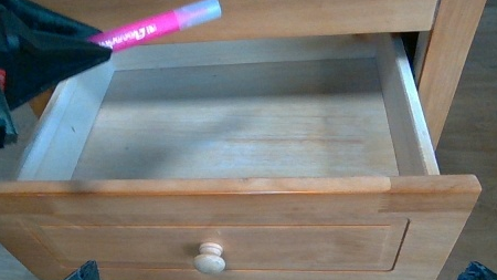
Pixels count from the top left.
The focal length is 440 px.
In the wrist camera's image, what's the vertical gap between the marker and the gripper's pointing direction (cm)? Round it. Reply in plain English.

Offset is 1 cm up.

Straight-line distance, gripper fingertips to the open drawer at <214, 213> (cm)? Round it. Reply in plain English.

It's 22 cm.

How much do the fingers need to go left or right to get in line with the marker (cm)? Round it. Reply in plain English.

6 cm left or so.

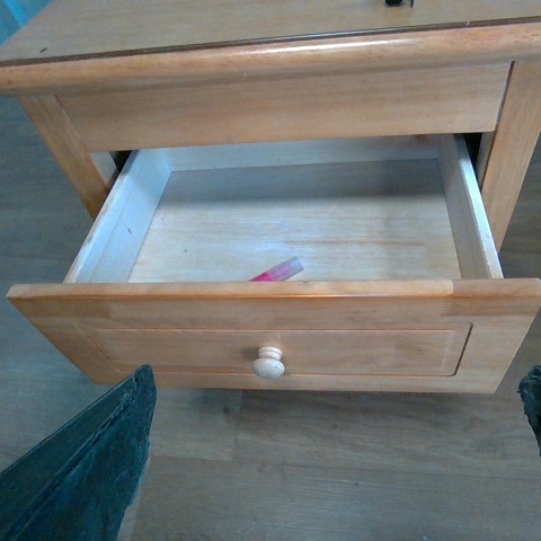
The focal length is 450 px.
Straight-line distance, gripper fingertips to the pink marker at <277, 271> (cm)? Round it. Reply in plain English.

It's 36 cm.

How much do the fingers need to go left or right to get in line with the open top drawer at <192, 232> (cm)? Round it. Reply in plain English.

13 cm left or so.

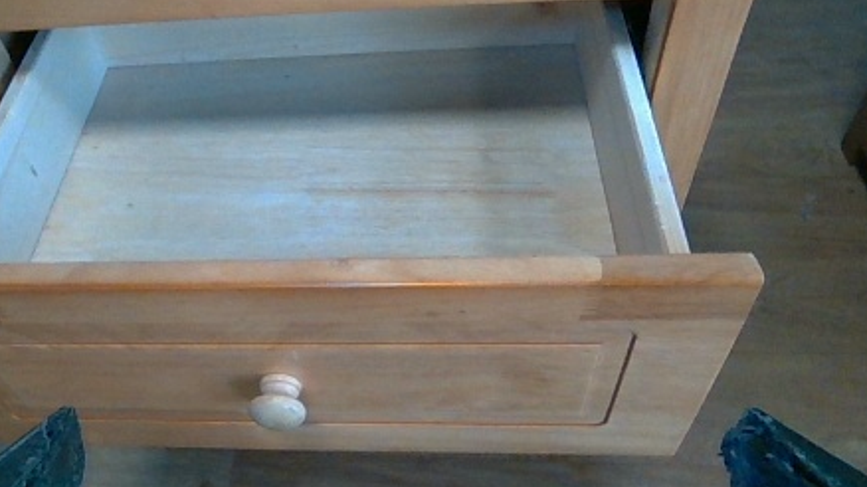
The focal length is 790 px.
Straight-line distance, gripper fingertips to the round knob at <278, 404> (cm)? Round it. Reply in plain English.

It's 24 cm.

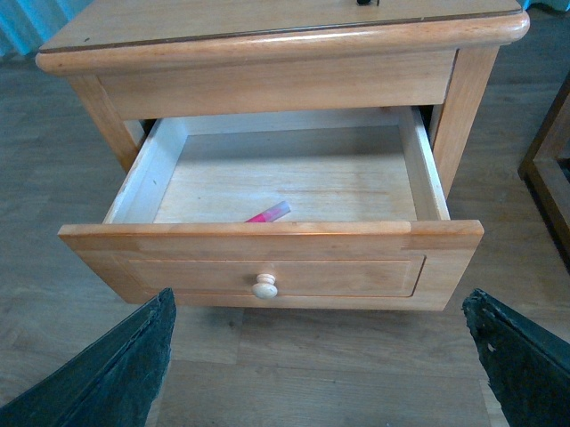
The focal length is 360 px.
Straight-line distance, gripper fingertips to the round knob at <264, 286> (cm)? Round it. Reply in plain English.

It's 24 cm.

